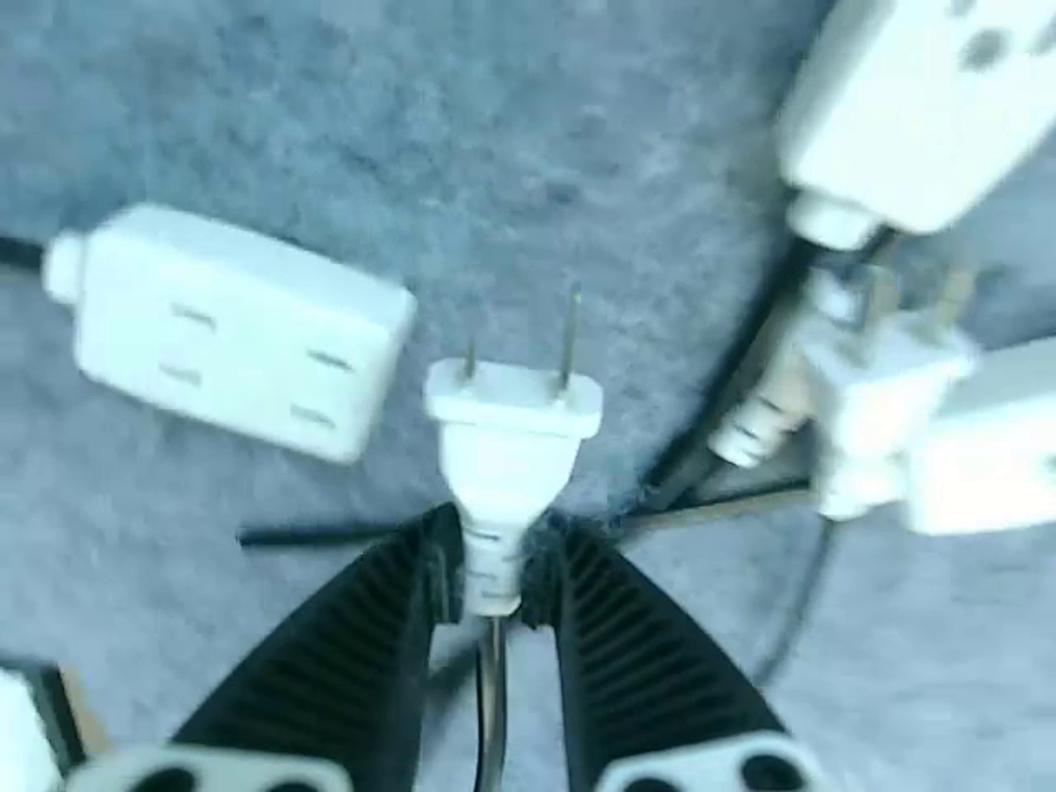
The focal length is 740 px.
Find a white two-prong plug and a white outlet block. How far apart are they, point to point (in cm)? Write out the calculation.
White two-prong plug: at (504, 436), depth ≈ 11.0 cm
White outlet block: at (231, 330), depth ≈ 11.5 cm
Offset in the image plane ≈ 4.5 cm
Depth offset = 11.5 - 11.0 = 0.5 cm
Total distance = sqrt(offset in the image plane^2 + depth offset^2) = sqrt(4.5^2 + 0.5^2) = 4.5 cm
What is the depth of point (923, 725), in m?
0.203
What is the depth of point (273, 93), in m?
0.114
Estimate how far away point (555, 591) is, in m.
0.114
